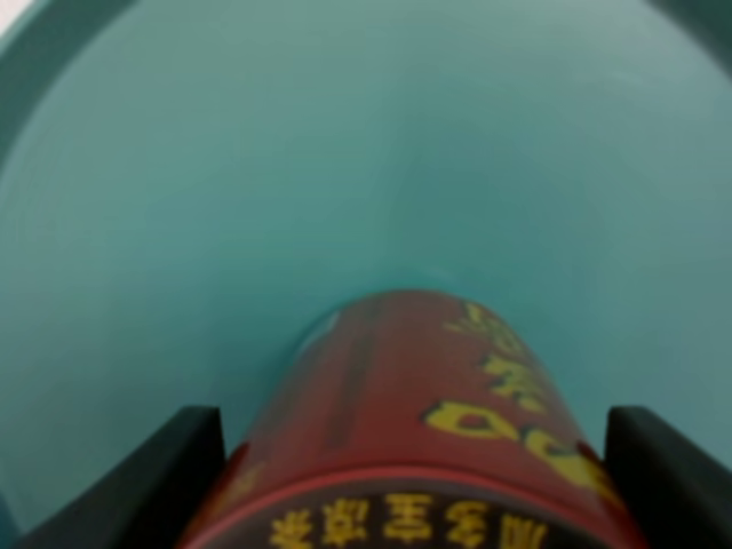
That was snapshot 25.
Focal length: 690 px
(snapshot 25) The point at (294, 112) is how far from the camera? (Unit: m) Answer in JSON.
{"estimate_m": 0.149}

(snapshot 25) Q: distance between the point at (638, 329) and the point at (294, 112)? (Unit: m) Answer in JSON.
{"estimate_m": 0.091}

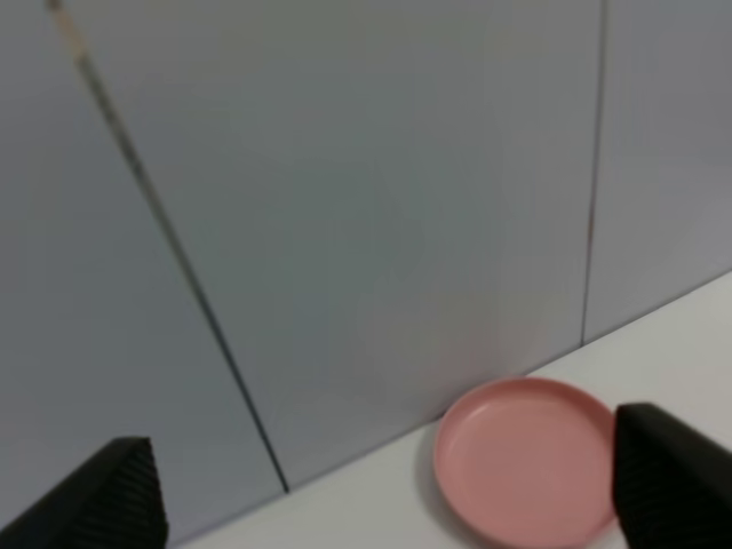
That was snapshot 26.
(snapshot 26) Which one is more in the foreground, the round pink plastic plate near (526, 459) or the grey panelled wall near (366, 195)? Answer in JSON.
{"estimate": "grey panelled wall"}

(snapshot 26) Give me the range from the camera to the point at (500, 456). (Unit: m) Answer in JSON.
{"estimate_m": 0.744}

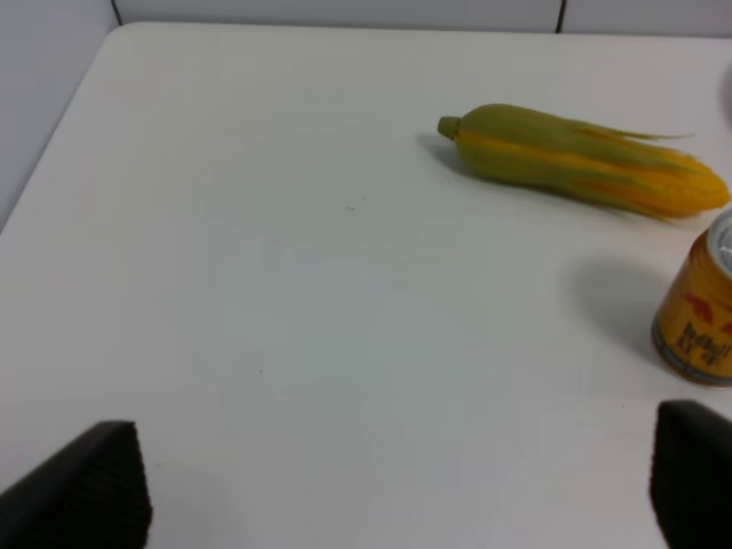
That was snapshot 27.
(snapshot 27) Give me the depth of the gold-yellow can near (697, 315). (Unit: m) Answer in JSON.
{"estimate_m": 0.361}

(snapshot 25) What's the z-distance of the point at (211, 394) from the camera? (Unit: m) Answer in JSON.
{"estimate_m": 0.162}

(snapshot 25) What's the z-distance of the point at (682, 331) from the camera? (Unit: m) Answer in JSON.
{"estimate_m": 0.158}

